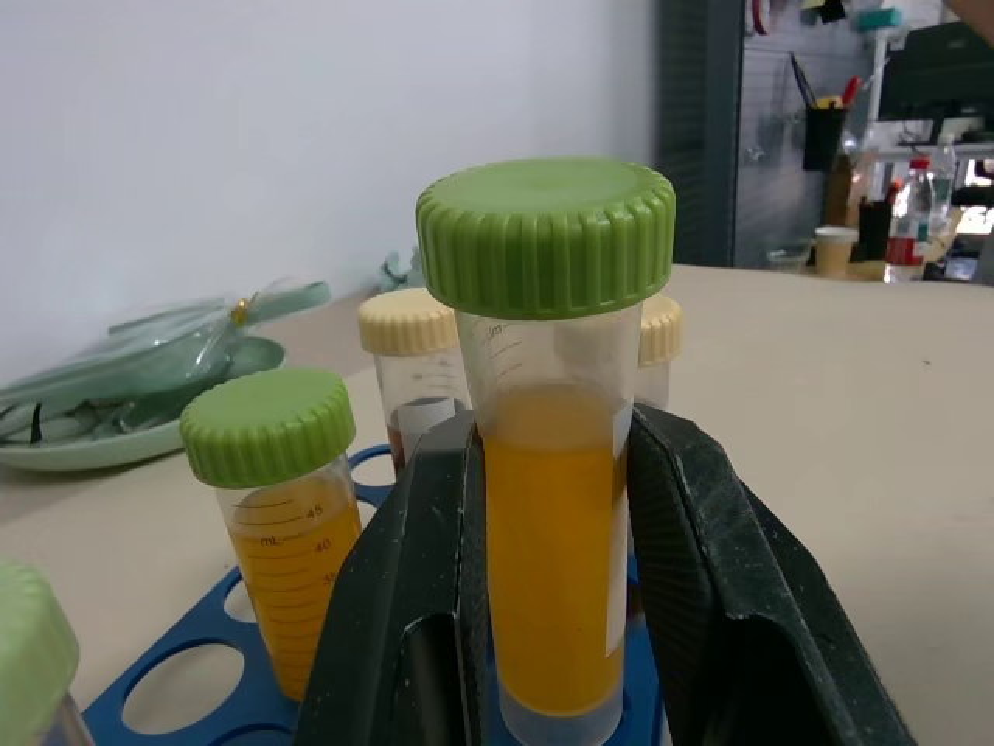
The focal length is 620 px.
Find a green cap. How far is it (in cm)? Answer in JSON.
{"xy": [539, 240], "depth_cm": 6.8}
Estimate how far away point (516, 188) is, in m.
0.078
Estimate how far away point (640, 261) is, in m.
0.072
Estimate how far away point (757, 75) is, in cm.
104.6
